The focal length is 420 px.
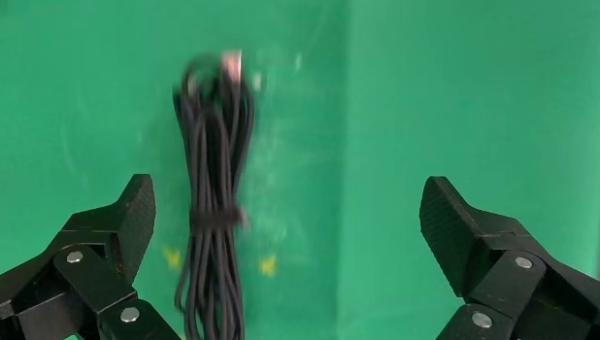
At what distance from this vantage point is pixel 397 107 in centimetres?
25.5

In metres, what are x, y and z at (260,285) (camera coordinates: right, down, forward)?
(-0.026, 0.074, 0.273)

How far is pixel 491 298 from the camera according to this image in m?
0.095

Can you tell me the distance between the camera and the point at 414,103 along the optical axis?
0.834ft

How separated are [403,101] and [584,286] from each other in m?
0.164

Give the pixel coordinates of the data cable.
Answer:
(214, 207)

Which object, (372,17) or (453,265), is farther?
(372,17)

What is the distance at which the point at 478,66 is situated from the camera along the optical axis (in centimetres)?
25.0

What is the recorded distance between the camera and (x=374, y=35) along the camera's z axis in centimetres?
25.0

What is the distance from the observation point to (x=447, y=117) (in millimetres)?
254

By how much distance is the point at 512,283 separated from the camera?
0.329 ft

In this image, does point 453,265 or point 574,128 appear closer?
point 453,265

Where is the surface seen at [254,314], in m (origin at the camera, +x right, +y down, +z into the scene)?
(-0.030, 0.094, 0.276)

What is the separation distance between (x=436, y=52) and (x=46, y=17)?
24.5cm

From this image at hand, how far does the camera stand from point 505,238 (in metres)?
0.121

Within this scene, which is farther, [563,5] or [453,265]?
[563,5]

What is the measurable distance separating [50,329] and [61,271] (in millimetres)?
15
